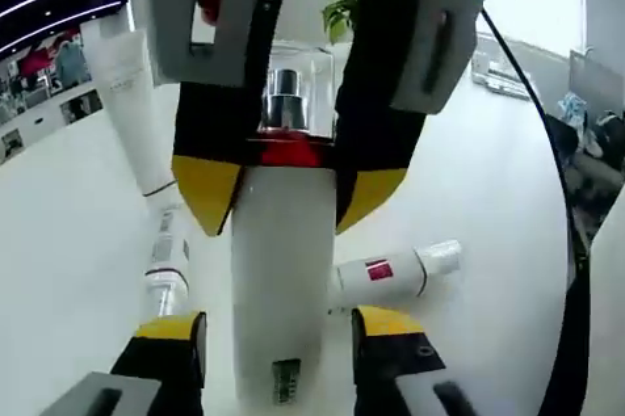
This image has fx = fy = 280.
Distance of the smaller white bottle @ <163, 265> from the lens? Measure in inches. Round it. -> 7 inches
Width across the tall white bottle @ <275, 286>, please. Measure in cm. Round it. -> 4 centimetres
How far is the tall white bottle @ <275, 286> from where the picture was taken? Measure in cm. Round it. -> 10 centimetres
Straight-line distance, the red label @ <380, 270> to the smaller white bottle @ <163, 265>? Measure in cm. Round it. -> 15 centimetres
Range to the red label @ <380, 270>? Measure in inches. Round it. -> 6 inches
